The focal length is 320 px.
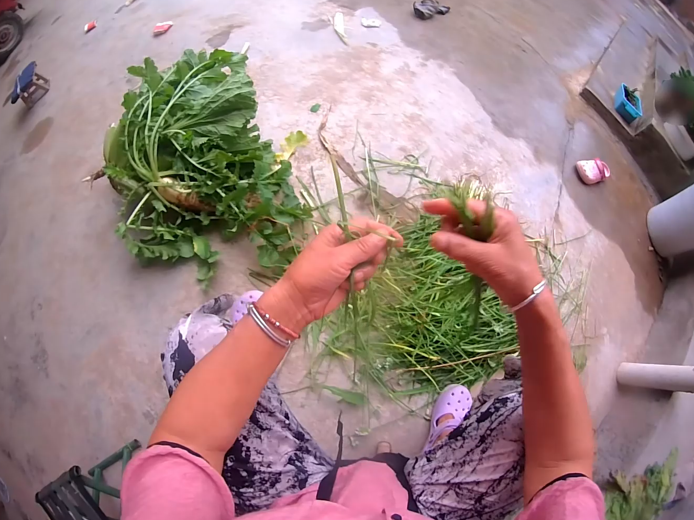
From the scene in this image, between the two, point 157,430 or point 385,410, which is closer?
point 157,430

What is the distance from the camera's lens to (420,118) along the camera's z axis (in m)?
0.955

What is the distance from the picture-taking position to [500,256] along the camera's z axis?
26.0 cm

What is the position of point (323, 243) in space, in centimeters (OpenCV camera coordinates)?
(-2.2, -1.6, 31.0)

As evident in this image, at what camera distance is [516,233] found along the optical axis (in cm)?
26.3

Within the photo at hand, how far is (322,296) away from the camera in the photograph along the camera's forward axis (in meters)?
0.302

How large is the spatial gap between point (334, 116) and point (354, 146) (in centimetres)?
13.3

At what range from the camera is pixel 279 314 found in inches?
11.56

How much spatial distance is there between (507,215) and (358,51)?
1102 millimetres

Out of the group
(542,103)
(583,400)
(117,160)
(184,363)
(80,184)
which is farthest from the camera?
(542,103)

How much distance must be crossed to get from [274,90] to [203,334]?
94.7 centimetres

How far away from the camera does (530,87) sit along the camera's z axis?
1.061 m

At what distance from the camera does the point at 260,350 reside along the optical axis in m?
0.291

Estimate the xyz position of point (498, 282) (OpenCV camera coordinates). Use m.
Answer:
(0.137, 0.017, 0.267)

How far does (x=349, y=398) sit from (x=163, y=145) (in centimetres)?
80.2

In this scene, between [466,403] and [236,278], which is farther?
[236,278]

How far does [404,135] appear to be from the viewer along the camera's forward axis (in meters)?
0.936

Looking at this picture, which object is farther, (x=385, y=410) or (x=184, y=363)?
(x=385, y=410)

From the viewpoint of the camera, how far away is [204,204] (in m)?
0.767

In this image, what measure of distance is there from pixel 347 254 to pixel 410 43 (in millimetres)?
1201

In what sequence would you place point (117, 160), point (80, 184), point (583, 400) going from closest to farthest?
point (583, 400)
point (117, 160)
point (80, 184)

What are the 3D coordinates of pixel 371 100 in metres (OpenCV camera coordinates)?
(0.086, -0.526, 0.972)

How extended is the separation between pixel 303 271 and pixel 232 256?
56.8 cm
